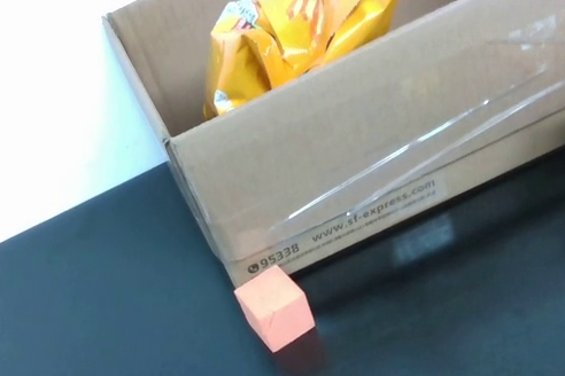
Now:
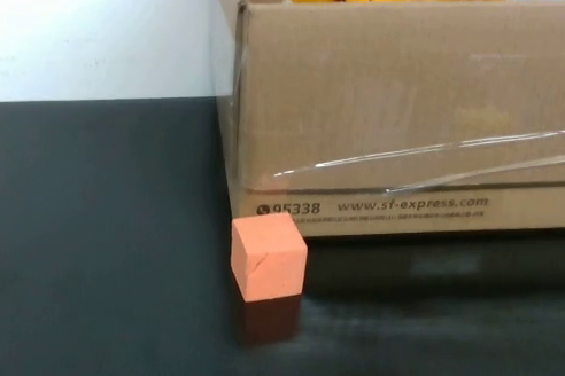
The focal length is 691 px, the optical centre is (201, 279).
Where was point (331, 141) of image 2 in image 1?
[283, 200]
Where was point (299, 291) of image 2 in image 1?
[312, 325]
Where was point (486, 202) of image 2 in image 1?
[433, 182]
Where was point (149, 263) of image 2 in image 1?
[182, 350]
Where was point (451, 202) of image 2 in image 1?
[404, 195]
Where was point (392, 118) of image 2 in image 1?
[324, 163]
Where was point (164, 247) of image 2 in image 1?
[188, 329]
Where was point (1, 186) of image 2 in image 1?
[34, 328]
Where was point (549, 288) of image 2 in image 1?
[514, 234]
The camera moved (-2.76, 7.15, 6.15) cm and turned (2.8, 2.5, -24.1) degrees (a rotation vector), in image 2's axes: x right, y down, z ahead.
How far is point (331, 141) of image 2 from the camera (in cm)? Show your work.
Match in image 1: (283, 200)
Lens distortion: small
With the camera's turn undone = (283, 200) rotated by (-2.8, -2.5, 24.1) degrees = (271, 267)
Shift in y = 267 - 141 = 126 px
Pixels from centre = 267 - 279 = -12 px
Depth = (focal length · move down - pixels from centre · move ahead) / shift = (691 · 7.15 - (-12) · 6.15) / 126 = (4940.65 - (-73.8)) / 126 = 5014.45 / 126 = 39.8 cm
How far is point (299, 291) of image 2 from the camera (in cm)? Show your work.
Match in image 1: (312, 325)
Lens distortion: small
With the camera's turn undone = (312, 325) rotated by (-2.8, -2.5, 24.1) degrees = (247, 393)
Shift in y = 393 - 291 = 102 px
Pixels from centre = 393 - 279 = 114 px
Depth = (focal length · move down - pixels from centre · move ahead) / shift = (691 · 7.15 - 114 · 6.15) / 102 = (4940.65 - 701.1) / 102 = 4239.55 / 102 = 41.6 cm
